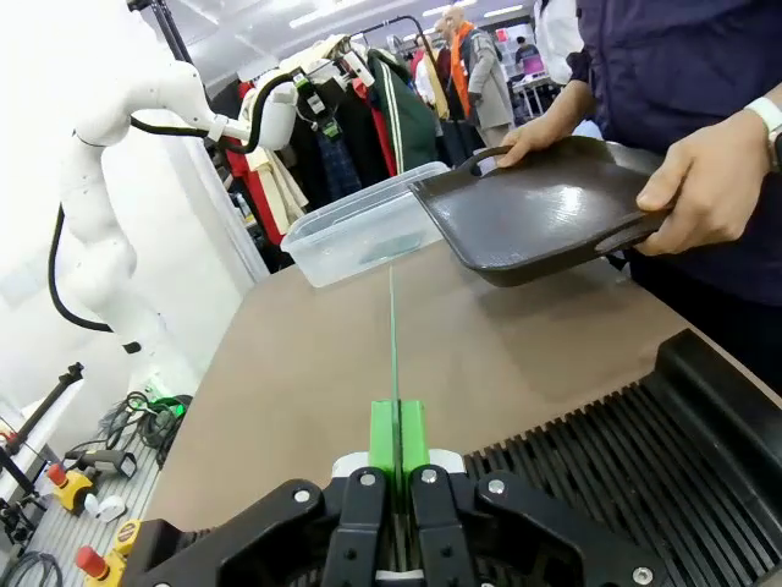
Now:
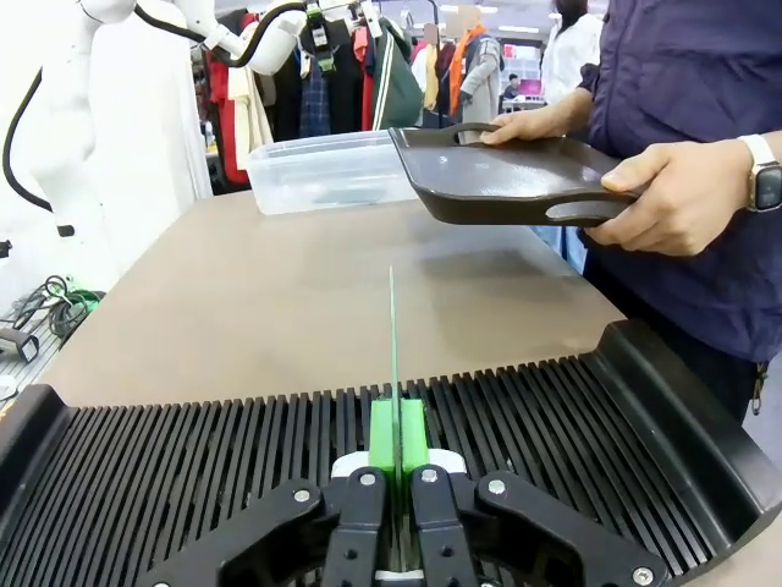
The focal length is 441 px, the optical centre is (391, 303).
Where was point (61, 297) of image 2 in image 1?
[145, 410]
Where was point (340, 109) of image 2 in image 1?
[360, 149]
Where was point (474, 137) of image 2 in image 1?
[491, 164]
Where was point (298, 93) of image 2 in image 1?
[316, 145]
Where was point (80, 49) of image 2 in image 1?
[92, 178]
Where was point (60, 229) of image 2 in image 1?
[126, 347]
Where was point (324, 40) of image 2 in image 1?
[321, 106]
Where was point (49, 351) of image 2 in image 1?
[147, 463]
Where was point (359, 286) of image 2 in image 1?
[422, 349]
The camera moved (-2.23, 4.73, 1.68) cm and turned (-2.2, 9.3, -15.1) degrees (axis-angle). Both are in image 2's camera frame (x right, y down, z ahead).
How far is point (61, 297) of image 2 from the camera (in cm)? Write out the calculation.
In image 1: (145, 410)
Lens distortion: too large to triangulate
Estimated depth ≈ 71.6 cm
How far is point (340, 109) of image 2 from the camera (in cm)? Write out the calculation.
In image 1: (360, 149)
Lens distortion: too large to triangulate
Estimated depth ≈ 172.3 cm
